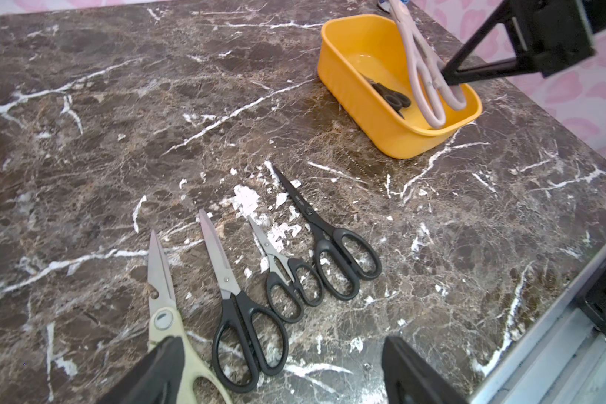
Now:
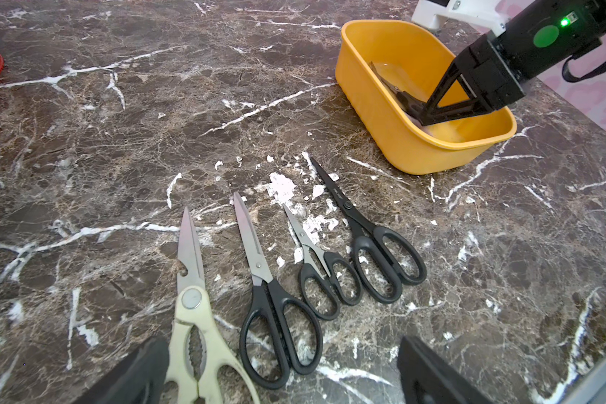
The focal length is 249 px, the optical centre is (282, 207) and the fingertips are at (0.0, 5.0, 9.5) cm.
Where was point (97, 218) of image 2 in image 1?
[65, 251]
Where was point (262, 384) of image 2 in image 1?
[235, 389]
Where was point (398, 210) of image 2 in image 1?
[356, 210]
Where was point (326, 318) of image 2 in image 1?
[291, 321]
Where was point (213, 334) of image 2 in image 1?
[186, 350]
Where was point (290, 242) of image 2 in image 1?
[256, 253]
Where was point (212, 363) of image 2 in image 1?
[187, 377]
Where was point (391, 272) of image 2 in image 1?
[349, 271]
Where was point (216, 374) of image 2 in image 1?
[191, 386]
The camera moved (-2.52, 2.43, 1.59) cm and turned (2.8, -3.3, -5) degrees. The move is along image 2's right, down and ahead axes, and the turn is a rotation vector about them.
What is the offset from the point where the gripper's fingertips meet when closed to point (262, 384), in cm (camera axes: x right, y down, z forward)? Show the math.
Same point in image 1: (235, 389)
Lens distortion: small
With the camera's turn undone = (235, 389) rotated by (-2.8, 3.3, 5) degrees = (232, 402)
Shift in x = 232 − 262 = -30 px
Pixels from centre = 232 − 282 = -50 px
Depth = (focal length × move right − pixels from centre × move ahead) / shift = (249 × (-2.52) − (-50) × 1.59) / (-30) = (-627.48 − (-79.5)) / (-30) = -547.98 / (-30) = 18.3 cm
Right of the camera ≈ -1.5 cm
Down from the camera ≈ 12.2 cm
From the fingertips = (right, down, depth) − fingertips = (-1.5, 12.2, 18.3) − (0.0, 5.0, 9.5) = (-1.5, 7.2, 8.8) cm
Is that point where the fingertips would close? no
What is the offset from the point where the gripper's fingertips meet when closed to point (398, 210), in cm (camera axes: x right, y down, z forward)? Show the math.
Same point in image 1: (356, 210)
Lens distortion: small
With the camera's turn undone = (356, 210) rotated by (-2.8, 3.3, 5) degrees = (371, 230)
Shift in x = 371 − 398 = -27 px
Pixels from centre = 371 − 282 = 89 px
Depth = (focal length × move right − pixels from centre × move ahead) / shift = (249 × (-2.52) − 89 × 1.59) / (-27) = (-627.48 − 141.51) / (-27) = -768.99 / (-27) = 28.5 cm
Right of the camera = (x − centre x) × depth / focal length = (398 − 282) × 28.5 / 249 = 13.3 cm
Down from the camera = (y − centre y) × depth / focal length = (210 − 207) × 28.5 / 249 = 0.3 cm
From the fingertips = (right, down, depth) − fingertips = (13.3, 0.3, 28.5) − (0.0, 5.0, 9.5) = (13.3, -4.7, 19.0) cm
Is that point where the fingertips would close? no
